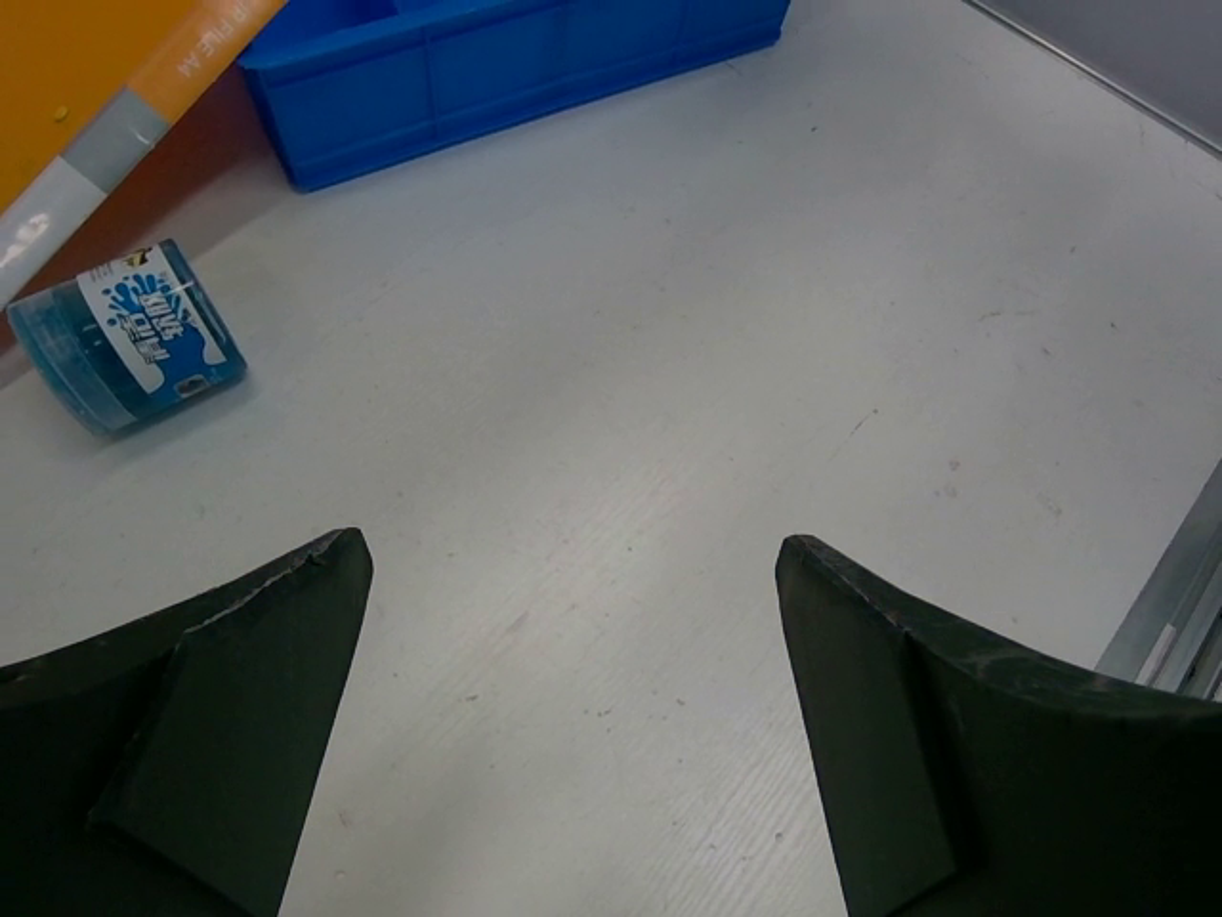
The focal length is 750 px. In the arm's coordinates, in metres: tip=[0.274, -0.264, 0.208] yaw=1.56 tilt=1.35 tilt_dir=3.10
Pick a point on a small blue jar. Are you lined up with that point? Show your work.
Small blue jar: at (128, 339)
Spot straight below the gripper: (537, 704)
Error right in the picture: about -0.175 m
Error up in the picture: about 0.132 m
Picture right, in the arm's axes = (cos(yaw), sin(yaw)) = (cos(1.56), sin(1.56)) = (0.011, 1.000)
Picture up, in the arm's axes = (-sin(yaw), cos(yaw)) = (-1.000, 0.011)
Move = error right * picture right + error up * picture up = -0.175 * (0.011, 1.000) + 0.132 * (-1.000, 0.011) = (-0.134, -0.174) m
Target = tip + move = (0.274, -0.264) + (-0.134, -0.174) = (0.140, -0.438) m
Length of the move = sqrt((-0.134)^2 + (-0.174)^2) = 0.220 m
Lined up (within 0.02 m)? 0.220 >= 0.02, so no
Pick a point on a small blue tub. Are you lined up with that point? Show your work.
Small blue tub: at (363, 85)
Spot straight below the gripper: (537, 704)
Error right in the picture: about -0.101 m
Error up in the picture: about 0.289 m
Picture right, in the arm's axes = (cos(yaw), sin(yaw)) = (cos(1.56), sin(1.56)) = (0.011, 1.000)
Picture up, in the arm's axes = (-sin(yaw), cos(yaw)) = (-1.000, 0.011)
Move = error right * picture right + error up * picture up = -0.101 * (0.011, 1.000) + 0.289 * (-1.000, 0.011) = (-0.290, -0.098) m
Target = tip + move = (0.274, -0.264) + (-0.290, -0.098) = (-0.016, -0.362) m
Length of the move = sqrt((-0.290)^2 + (-0.098)^2) = 0.306 m
Lined up (within 0.02 m)? 0.306 >= 0.02, so no
